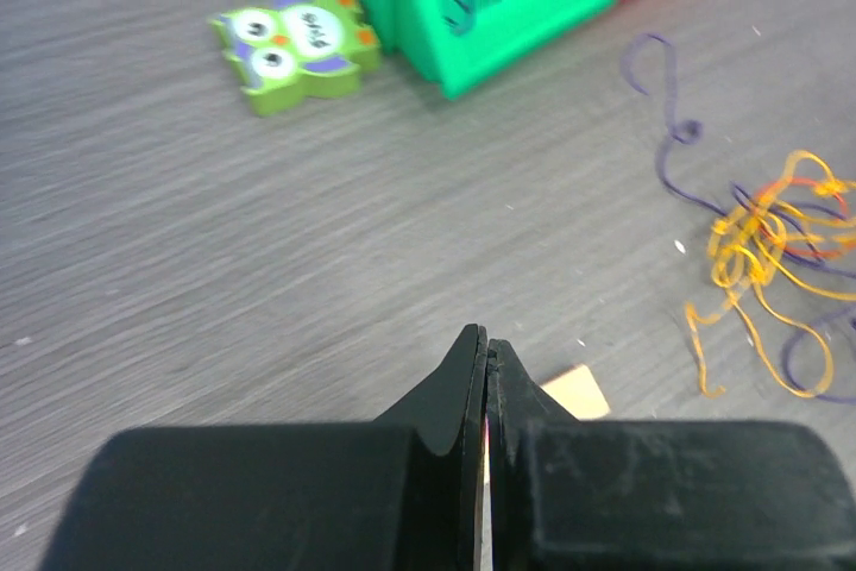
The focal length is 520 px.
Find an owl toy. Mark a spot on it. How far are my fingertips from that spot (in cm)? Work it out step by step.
Where the fingertips would meet: at (486, 350), depth ≈ 14.9 cm
Owl toy: at (302, 46), depth ≈ 25.1 cm
Forward = object depth - fingertip depth = 25.1 - 14.9 = 10.2 cm
Right of the fingertips ≈ -9.2 cm
Down from the fingertips ≈ -13.6 cm
Distance = √(forward² + right² + down²) = √(10.2² + (-9.2)² + (-13.6)²) = 19.3 cm
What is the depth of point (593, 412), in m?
0.23
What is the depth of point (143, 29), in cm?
25.8
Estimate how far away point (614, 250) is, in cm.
27.3
